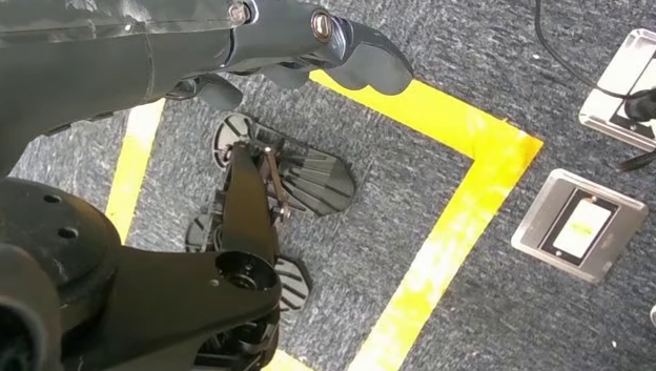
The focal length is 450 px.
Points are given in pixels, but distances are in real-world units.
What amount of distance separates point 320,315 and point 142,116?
440 mm

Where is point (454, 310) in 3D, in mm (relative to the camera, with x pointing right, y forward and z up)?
(174, 644, -174)

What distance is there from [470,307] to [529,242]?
0.120m

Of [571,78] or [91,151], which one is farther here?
[91,151]

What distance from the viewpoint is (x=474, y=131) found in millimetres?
584

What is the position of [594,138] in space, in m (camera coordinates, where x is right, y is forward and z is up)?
(0.306, 0.548, 0.055)

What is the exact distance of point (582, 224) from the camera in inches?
22.51

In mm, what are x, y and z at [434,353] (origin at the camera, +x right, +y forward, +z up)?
(153, 667, -244)

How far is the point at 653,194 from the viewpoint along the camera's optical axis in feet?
1.787

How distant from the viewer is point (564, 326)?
606 mm

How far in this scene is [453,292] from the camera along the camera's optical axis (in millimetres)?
638

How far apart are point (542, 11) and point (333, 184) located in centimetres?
32.4

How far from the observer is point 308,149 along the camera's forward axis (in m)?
0.641

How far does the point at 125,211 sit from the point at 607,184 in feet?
2.420

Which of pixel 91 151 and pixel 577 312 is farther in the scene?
pixel 91 151

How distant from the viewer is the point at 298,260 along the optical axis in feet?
2.307

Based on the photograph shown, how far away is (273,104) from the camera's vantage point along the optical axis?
2.157 ft

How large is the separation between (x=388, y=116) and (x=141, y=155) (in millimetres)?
429

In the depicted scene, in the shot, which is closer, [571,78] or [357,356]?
[571,78]

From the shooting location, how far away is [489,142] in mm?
582

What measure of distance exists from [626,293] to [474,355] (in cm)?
20.3
